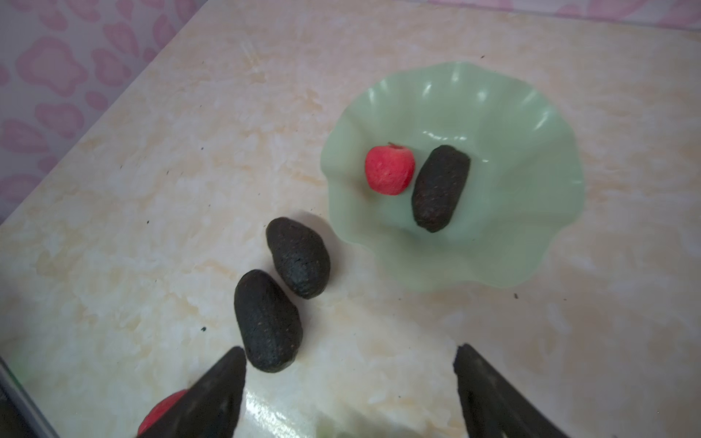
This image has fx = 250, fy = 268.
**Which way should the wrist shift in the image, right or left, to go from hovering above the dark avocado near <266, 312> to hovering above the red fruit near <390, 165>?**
right

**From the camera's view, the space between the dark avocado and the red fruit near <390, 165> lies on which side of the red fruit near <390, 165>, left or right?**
left

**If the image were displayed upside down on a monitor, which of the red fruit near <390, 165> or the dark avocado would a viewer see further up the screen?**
the dark avocado

